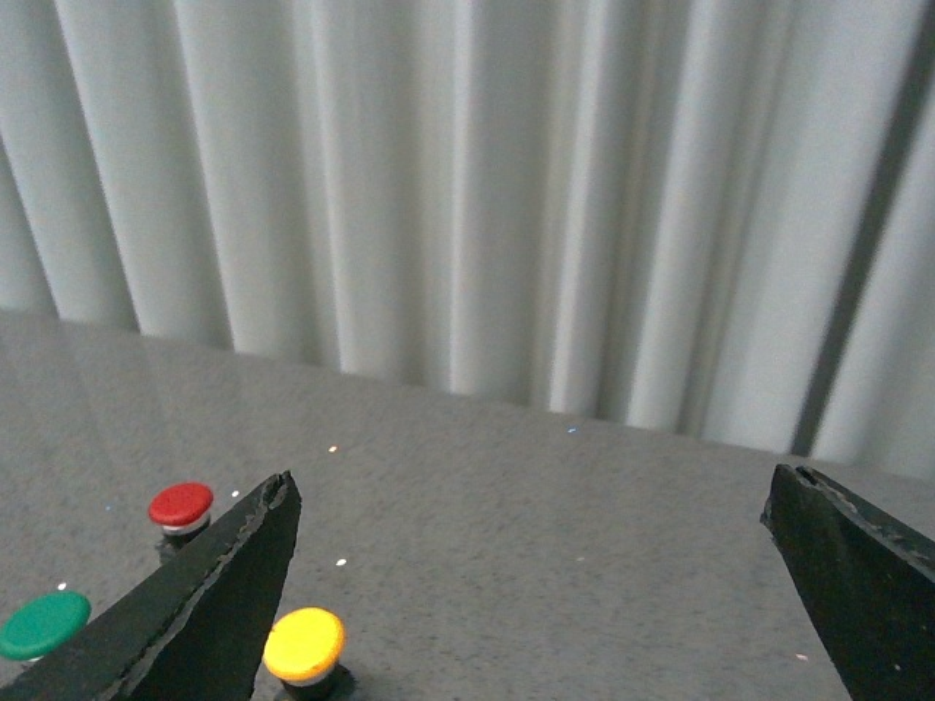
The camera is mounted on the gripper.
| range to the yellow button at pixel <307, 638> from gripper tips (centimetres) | 24 |
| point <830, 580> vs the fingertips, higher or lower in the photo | lower |
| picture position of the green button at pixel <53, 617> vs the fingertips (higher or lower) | lower |
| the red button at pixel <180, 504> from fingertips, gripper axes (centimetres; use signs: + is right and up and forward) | -19, -20, 20 |
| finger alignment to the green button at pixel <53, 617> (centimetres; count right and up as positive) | -22, -19 |
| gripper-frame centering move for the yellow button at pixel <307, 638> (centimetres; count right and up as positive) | -9, -19 |
